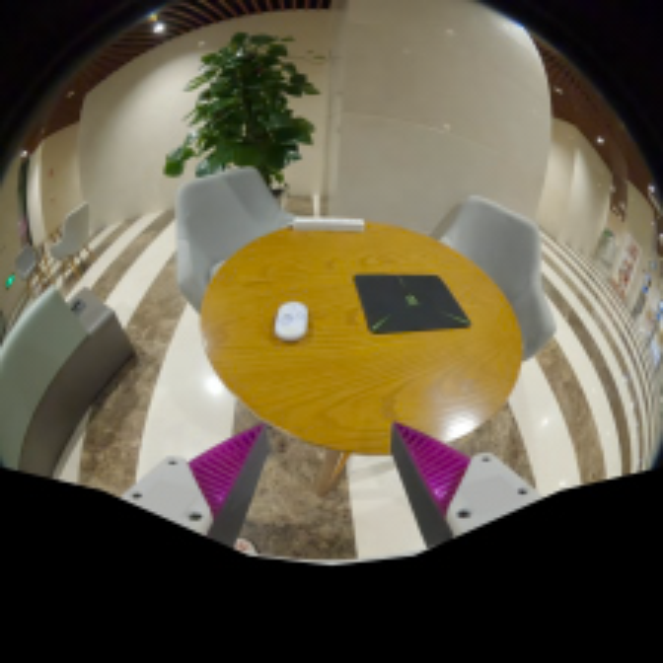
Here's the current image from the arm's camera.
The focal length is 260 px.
**In this picture, how far from the camera is the round wooden table seen at 356,380? Not visible? Then just say "absent".**
424 millimeters

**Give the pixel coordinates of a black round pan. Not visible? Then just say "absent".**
absent

**Next: the spot at pixel 247,377 or the spot at pixel 232,267, which is closer to the camera?**
The spot at pixel 247,377

**Find the white mouse and give the pixel. Not visible? Then just say "absent".**
291,318

